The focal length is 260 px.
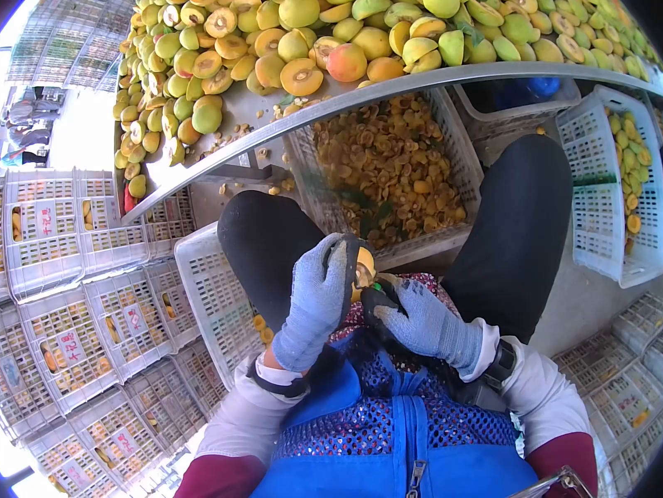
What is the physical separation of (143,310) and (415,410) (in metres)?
0.915

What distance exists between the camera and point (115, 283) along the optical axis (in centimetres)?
62.3

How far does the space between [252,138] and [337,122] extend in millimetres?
364

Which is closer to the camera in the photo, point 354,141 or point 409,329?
point 409,329

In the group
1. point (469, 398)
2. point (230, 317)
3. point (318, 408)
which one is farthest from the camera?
point (230, 317)

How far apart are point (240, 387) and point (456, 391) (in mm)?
256

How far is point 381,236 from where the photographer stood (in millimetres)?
691

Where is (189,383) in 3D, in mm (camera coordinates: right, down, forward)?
(-588, 560, 835)

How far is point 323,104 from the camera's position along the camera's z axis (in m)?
0.305

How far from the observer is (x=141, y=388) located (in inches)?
24.22

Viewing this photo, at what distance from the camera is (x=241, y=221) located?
15.06 inches

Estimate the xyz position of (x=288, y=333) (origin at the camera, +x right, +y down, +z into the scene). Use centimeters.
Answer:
(-4.5, 8.9, 25.6)

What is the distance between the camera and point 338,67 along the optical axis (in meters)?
0.299

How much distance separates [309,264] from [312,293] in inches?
1.21

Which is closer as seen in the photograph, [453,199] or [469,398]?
[469,398]

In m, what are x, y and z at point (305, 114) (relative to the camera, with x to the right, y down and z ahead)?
(-0.034, -0.184, 0.314)

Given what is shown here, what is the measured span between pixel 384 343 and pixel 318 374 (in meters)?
0.111

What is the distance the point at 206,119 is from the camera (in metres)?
0.373

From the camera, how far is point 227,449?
0.206 metres

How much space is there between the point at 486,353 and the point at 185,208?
110.3 centimetres

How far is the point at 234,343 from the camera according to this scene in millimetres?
800

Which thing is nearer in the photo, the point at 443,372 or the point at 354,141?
the point at 443,372

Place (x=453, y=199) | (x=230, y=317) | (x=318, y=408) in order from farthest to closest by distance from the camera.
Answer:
(x=230, y=317) → (x=453, y=199) → (x=318, y=408)
